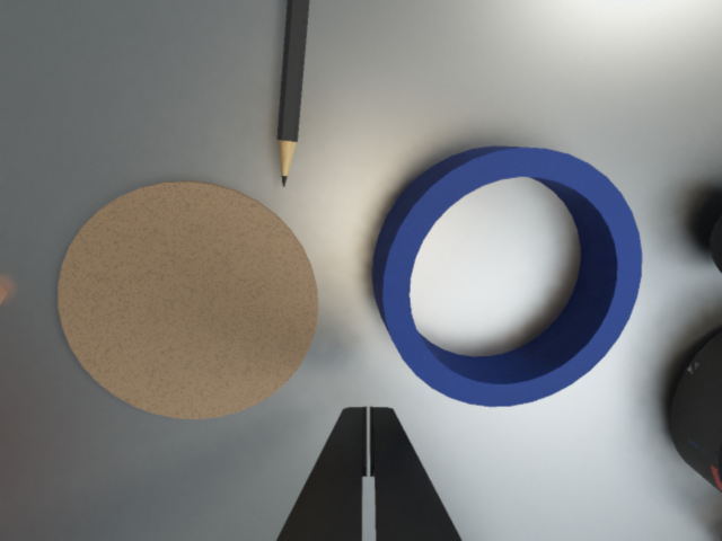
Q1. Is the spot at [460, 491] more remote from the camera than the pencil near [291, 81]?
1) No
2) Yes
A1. 2

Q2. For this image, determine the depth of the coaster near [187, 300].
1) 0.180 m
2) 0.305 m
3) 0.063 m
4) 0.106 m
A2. 1

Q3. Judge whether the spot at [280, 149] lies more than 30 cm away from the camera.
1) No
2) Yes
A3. 1

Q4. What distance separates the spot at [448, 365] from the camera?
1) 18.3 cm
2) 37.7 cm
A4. 1

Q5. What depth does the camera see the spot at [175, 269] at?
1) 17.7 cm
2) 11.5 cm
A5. 1

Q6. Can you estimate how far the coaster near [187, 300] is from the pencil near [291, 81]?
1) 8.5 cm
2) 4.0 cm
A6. 1

